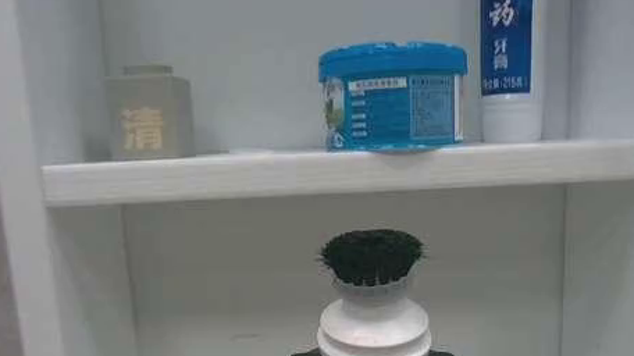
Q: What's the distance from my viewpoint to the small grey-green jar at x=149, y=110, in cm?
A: 26.1 cm
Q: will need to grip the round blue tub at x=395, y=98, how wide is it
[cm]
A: 5.9 cm
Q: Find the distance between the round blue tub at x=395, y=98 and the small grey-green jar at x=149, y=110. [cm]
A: 11.9 cm
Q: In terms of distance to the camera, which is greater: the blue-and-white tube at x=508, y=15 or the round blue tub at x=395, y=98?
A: The blue-and-white tube
